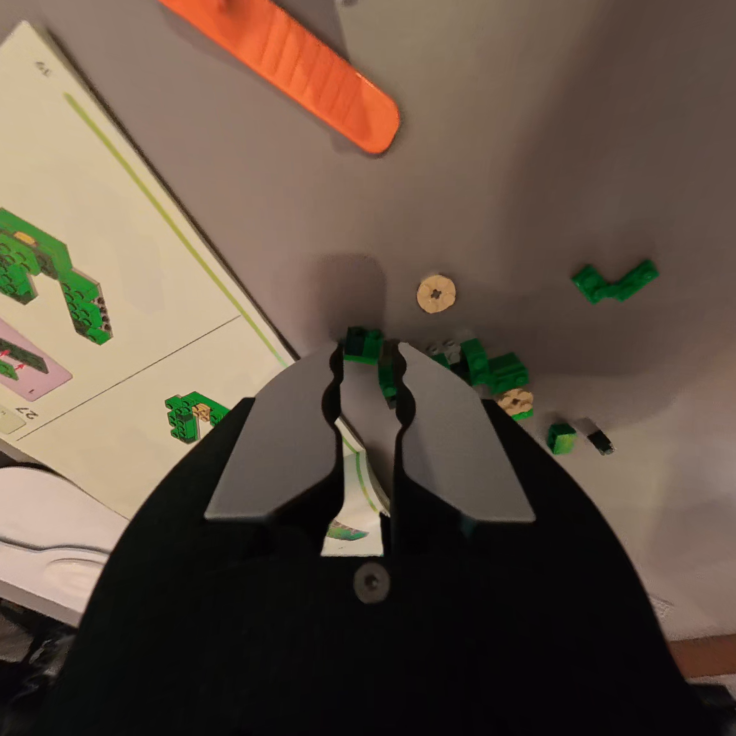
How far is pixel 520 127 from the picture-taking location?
103 mm

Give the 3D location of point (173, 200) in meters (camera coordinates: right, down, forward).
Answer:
(-0.071, -0.061, 0.112)

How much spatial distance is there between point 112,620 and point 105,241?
129 millimetres

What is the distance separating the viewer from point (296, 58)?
89mm

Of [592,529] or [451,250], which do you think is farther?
[451,250]

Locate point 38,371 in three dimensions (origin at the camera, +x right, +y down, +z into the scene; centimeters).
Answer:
(-16.1, 0.2, 15.1)

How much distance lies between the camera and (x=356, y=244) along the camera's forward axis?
0.402ft

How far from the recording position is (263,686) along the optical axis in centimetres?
4.0

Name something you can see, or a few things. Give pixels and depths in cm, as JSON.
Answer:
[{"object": "open instruction booklet", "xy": [99, 239], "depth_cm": 11.9}, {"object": "orange brick separator", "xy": [298, 68], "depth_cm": 9.0}, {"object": "small green brick", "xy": [362, 344], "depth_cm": 13.8}, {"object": "angled green plate", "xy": [632, 284], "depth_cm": 12.7}]

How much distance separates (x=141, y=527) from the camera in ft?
0.199

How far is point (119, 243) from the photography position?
12.0 cm

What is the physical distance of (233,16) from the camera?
8.4 centimetres

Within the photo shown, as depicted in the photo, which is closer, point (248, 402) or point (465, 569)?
point (465, 569)

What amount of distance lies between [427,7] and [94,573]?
38.4 cm

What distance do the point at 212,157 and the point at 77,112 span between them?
0.040m

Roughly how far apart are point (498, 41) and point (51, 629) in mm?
2654

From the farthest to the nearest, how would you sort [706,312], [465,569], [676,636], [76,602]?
[676,636]
[76,602]
[706,312]
[465,569]

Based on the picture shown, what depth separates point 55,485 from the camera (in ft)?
0.644
